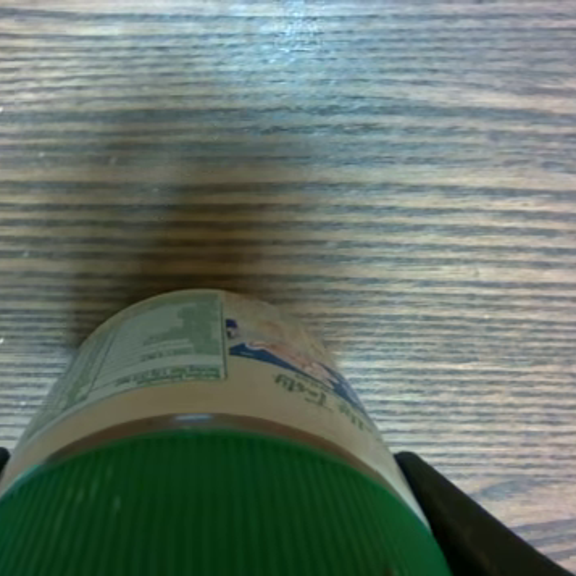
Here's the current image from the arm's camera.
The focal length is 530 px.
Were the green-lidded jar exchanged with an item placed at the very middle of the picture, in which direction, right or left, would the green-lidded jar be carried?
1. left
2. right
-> 2.
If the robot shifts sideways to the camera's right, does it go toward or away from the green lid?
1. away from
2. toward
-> 1.
